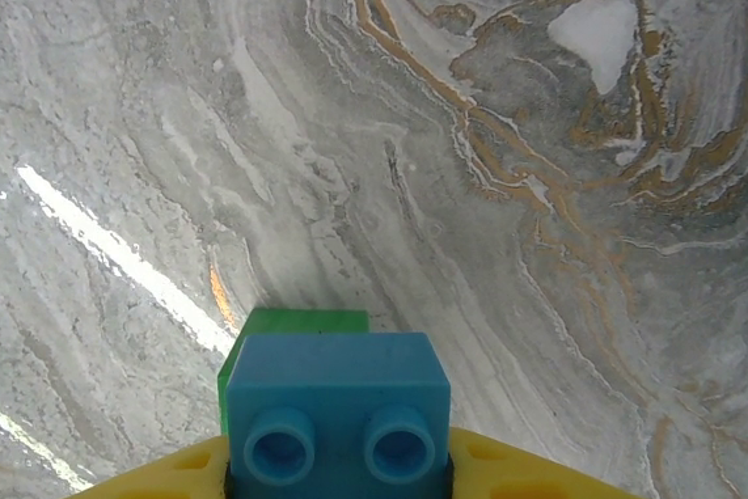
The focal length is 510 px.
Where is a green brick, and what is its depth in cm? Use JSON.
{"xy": [266, 320], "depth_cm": 13.4}
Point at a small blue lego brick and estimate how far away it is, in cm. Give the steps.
Position in the image: (338, 415)
Edge pixels: (231, 456), (447, 456)
Apparent size = 447 − 231 = 216 px
Real size ≈ 3.1 cm
Distance from the camera = focal length × real size / apparent size = 510 × 3.1 / 216 = 7.3 cm
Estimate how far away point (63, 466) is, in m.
0.157
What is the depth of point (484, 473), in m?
0.073
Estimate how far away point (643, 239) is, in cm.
13.0
